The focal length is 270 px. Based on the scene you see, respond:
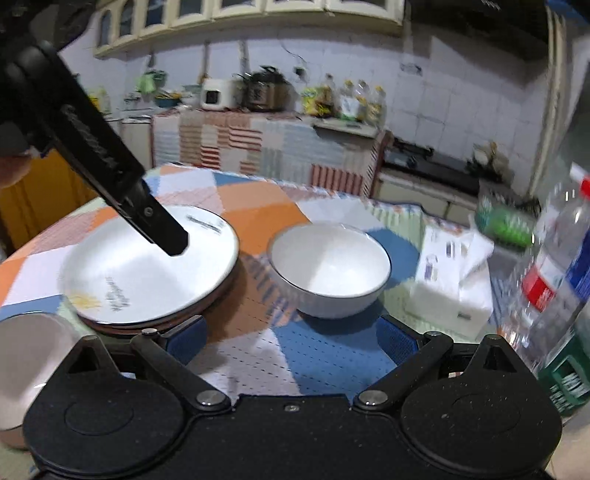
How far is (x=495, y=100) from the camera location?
3.384 feet

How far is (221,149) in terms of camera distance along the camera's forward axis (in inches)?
53.98

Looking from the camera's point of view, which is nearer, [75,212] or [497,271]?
[497,271]

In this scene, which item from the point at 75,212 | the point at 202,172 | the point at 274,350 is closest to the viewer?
the point at 274,350

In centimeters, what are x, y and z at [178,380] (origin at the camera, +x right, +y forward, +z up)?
(-2.9, 6.2, -3.2)

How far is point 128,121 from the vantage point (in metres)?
1.488

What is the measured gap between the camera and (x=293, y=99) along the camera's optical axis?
4.898 ft

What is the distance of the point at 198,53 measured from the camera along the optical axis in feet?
4.898

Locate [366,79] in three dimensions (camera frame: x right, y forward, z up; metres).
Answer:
(0.429, 1.281, 1.003)

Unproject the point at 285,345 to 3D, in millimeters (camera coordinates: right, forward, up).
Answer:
(-5, 245, -81)

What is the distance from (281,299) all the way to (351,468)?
0.841ft

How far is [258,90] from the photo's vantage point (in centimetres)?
132.9

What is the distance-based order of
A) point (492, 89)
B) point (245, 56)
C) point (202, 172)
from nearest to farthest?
point (202, 172), point (492, 89), point (245, 56)

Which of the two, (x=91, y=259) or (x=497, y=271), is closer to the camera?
(x=91, y=259)

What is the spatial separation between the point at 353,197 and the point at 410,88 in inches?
47.03

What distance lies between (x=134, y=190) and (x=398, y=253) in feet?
1.150

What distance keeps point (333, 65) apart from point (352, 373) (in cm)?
162.7

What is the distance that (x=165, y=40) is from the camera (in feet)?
4.700

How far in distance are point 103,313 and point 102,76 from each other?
264.4 cm

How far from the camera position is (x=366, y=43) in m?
1.156

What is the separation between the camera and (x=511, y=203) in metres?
0.340

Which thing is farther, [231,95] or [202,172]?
[231,95]
